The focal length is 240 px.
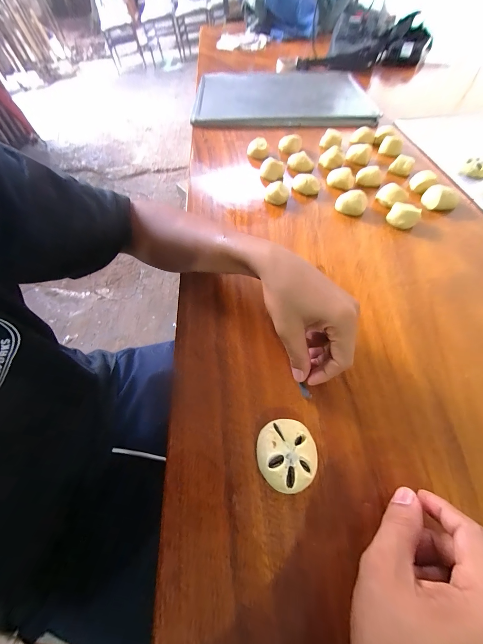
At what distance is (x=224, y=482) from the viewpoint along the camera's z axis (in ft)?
0.72

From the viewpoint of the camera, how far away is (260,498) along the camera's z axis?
0.21 meters

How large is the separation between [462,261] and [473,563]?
1.108 ft

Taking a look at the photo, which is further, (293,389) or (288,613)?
(293,389)

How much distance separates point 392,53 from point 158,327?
1336 millimetres

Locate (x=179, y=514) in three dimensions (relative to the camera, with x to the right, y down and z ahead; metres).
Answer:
(-0.052, 0.158, 0.207)

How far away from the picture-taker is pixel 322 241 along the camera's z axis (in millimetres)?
365

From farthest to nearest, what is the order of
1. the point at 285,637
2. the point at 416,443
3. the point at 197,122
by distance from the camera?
the point at 197,122
the point at 416,443
the point at 285,637

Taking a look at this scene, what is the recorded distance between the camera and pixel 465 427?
0.24 meters

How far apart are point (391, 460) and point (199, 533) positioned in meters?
0.18

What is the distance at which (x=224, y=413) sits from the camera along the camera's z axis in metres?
0.25

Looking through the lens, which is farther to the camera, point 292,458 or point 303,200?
point 303,200

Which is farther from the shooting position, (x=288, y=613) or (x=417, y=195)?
(x=417, y=195)

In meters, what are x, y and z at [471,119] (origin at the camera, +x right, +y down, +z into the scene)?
(0.564, -0.501, 0.594)

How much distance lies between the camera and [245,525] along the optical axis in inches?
8.04

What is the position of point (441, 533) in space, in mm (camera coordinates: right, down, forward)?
(144, 153, 187)

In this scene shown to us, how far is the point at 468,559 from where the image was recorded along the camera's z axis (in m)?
0.15

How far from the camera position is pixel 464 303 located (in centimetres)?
30.5

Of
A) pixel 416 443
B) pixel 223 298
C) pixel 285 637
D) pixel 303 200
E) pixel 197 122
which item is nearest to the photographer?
pixel 285 637

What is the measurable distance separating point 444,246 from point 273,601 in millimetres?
447

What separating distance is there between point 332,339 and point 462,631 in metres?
0.17

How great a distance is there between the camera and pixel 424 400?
0.26 meters

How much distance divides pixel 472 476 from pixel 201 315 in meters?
0.30
